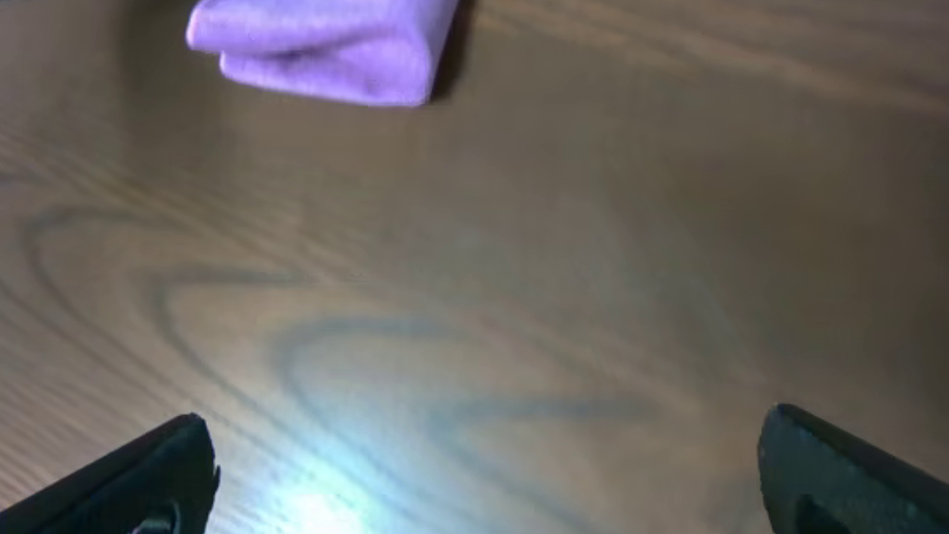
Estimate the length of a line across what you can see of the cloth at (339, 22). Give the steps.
True size ≈ 14.9 cm
Edge pixels: (189, 22), (450, 22)
Size in the image = 450 - 189 = 261 px
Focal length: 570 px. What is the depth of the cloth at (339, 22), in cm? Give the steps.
Depth = focal length * true size / size in the image = 570 * 14.9 / 261 = 32.5 cm
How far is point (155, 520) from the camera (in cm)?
8.5
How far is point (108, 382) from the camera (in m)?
0.325
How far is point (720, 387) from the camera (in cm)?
26.0
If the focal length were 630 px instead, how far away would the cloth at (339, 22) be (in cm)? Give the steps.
Depth = focal length * true size / size in the image = 630 * 14.9 / 261 = 36.0 cm
